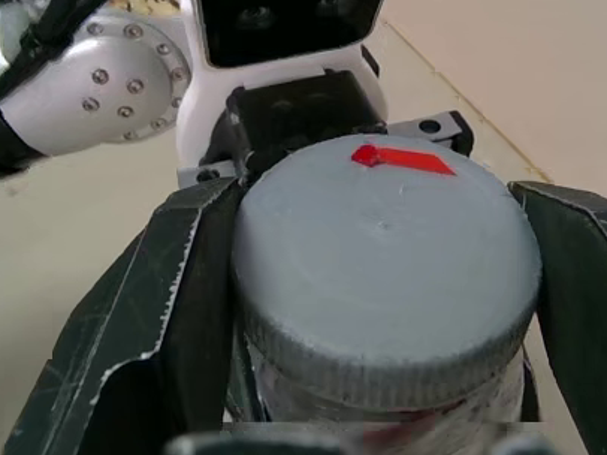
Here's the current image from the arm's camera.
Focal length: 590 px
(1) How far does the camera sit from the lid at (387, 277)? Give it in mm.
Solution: 83 mm.
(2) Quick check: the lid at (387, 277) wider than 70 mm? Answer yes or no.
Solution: No.
